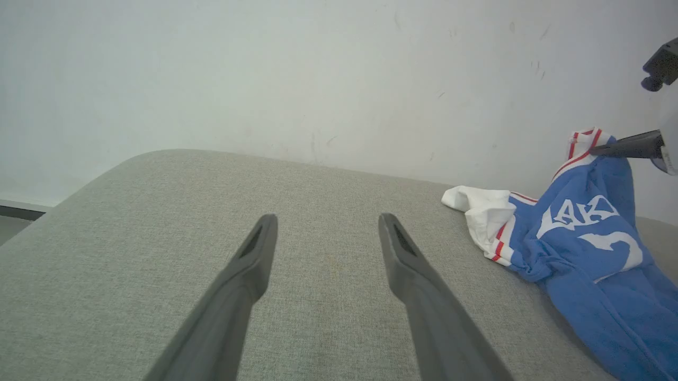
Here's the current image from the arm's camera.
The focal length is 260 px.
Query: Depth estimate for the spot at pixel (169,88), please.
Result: 518 mm
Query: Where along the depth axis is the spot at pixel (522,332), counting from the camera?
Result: 207 mm
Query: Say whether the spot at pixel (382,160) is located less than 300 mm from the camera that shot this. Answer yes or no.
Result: no
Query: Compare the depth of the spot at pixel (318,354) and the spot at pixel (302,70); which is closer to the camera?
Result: the spot at pixel (318,354)
